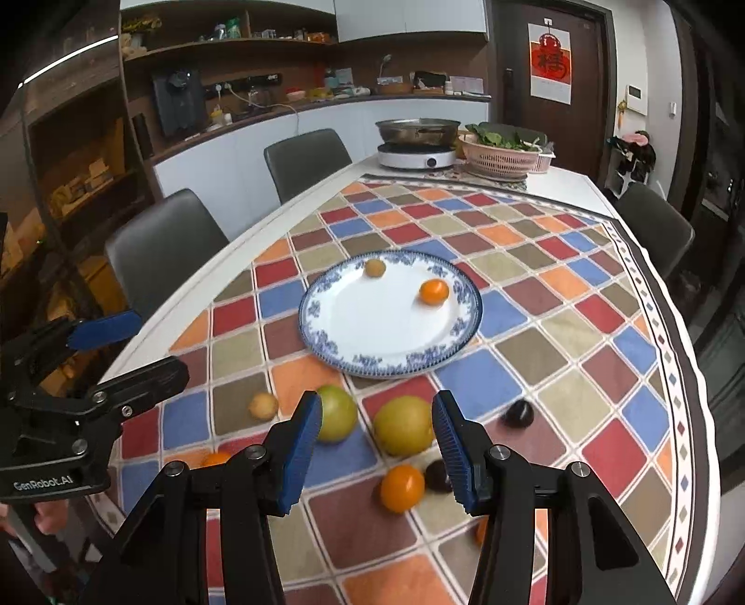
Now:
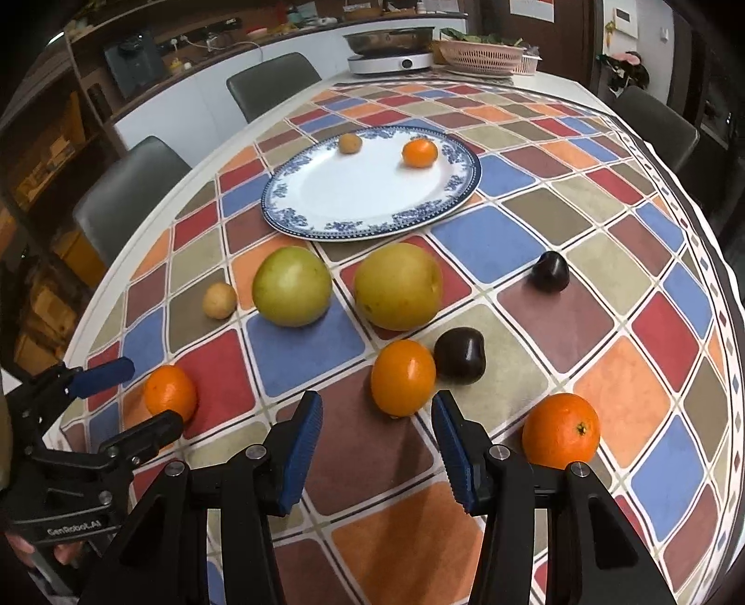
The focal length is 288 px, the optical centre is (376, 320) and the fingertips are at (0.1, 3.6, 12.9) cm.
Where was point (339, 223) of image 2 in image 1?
[364, 357]
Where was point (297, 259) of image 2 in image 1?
[334, 398]
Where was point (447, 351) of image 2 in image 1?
[434, 473]
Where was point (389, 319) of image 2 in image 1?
[397, 450]
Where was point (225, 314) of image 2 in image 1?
[267, 417]
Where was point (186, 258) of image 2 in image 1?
[226, 349]
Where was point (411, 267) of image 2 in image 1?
[416, 417]
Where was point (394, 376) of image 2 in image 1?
[397, 488]
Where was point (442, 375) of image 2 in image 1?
[428, 488]
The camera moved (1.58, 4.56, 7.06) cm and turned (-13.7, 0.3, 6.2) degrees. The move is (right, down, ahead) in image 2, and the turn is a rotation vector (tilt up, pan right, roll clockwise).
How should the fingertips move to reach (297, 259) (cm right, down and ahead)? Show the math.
Same point in image 1: (334, 398)
Lens distortion: too large to triangulate
Depth: about 15.4 cm
Right of the camera: about -4.4 cm
Down from the camera: about -3.4 cm
Offset = (right, down, depth) - fingertips = (-4.4, -3.4, 15.4) - (0.1, 3.6, 12.9) = (-4.5, -7.0, 2.5) cm
Would closing now pinch that exact spot? no
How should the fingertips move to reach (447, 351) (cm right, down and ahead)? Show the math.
Same point in image 1: (434, 473)
Lens distortion: too large to triangulate
Depth: about 13.7 cm
Right of the camera = (x - centre x) * depth / focal length = (447 - 376) * 13.7 / 288 = 3.4 cm
Down from the camera = (y - centre y) * depth / focal length = (351 - 320) * 13.7 / 288 = 1.5 cm
Offset = (right, down, depth) - fingertips = (3.4, 1.5, 13.7) - (0.1, 3.6, 12.9) = (3.3, -2.1, 0.8) cm
Would closing now pinch that exact spot? no
